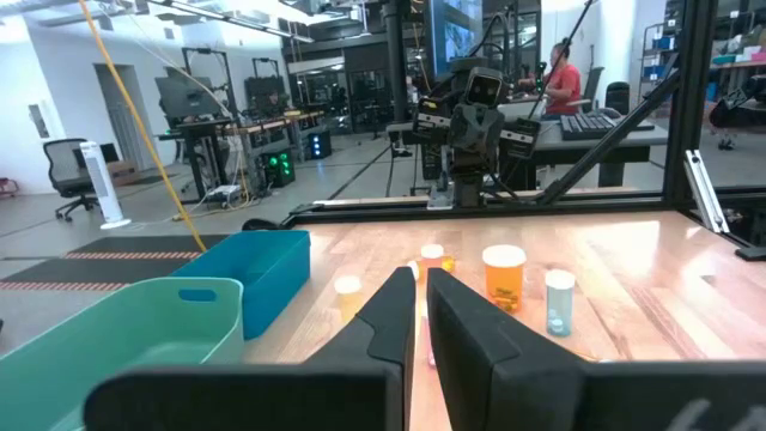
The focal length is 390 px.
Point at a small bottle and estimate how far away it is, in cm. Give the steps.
Position in the image: (559, 279)
Opposite edges: (560, 269), (560, 335)
Size in pixels = 335 - 269 = 66 px
Real size ≈ 6.6 cm
Distance = focal length · real size / size in pixels = 390 · 6.6 / 66 = 39.0 cm
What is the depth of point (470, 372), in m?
0.07
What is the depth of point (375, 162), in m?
5.25
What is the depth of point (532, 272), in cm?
51.6
